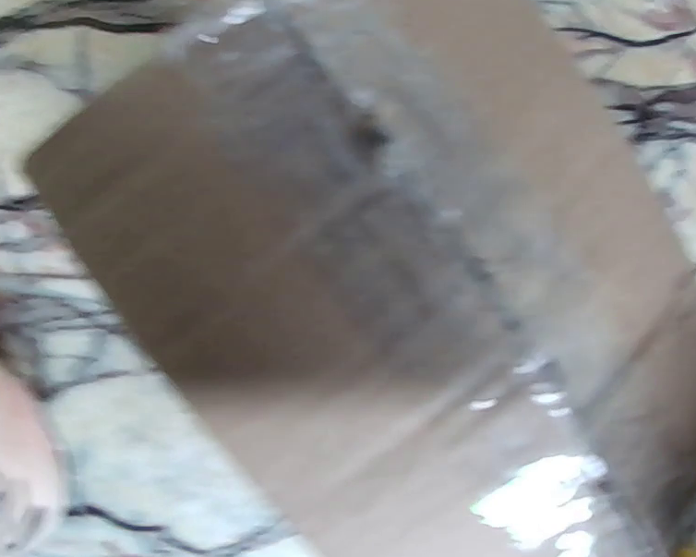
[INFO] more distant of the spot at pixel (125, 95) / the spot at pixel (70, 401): spot at pixel (70, 401)
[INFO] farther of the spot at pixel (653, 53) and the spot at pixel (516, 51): spot at pixel (653, 53)
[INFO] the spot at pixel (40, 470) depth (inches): 7.6
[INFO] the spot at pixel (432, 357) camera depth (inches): 5.2
